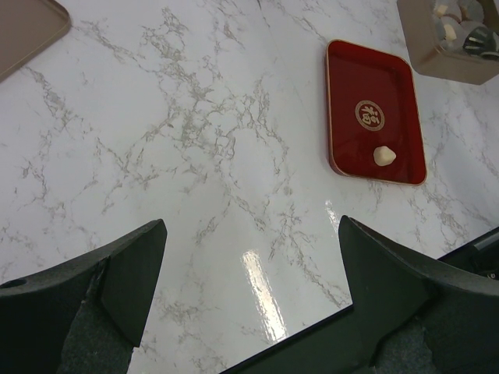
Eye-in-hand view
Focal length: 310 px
**Compared to 3cm, is the gold emblem wider? (Y/N)**
Y.

**Give me the depth of the gold emblem.**
~49.5cm.

**So how far away from us is the red tray in this picture?**
~50.8cm.

**Not the pixel distance, the real one: how far is the red tray located at (371, 97) from the gold emblem located at (369, 114)?**
~3.5cm.

